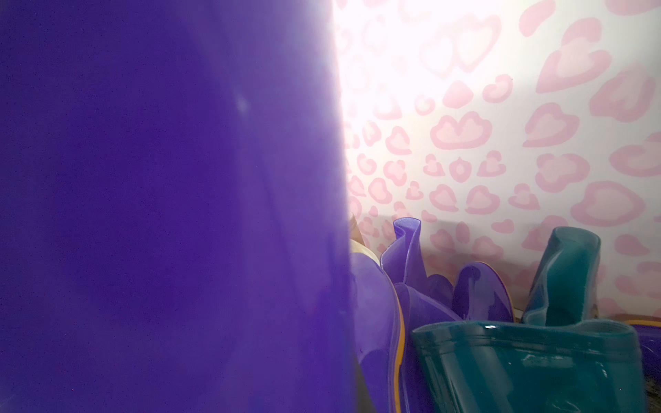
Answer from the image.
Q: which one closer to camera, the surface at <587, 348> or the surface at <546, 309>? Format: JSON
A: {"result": "surface at <587, 348>"}
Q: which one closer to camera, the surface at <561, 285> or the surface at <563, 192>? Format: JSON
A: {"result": "surface at <561, 285>"}
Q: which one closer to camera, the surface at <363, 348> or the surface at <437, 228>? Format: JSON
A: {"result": "surface at <363, 348>"}
